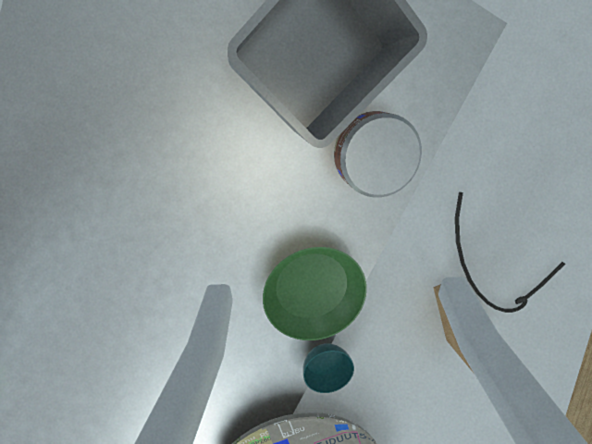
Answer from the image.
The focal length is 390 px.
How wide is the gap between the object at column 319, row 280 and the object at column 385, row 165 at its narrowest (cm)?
6.7

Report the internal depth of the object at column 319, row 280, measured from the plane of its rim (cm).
2.1

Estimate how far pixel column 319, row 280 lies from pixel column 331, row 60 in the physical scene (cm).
24.0

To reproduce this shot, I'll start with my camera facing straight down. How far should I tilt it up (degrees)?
22

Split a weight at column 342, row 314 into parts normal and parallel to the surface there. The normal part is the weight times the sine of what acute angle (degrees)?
39

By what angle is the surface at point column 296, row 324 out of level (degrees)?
50

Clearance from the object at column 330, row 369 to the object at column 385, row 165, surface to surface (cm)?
19.3

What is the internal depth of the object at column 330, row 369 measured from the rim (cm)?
2.3

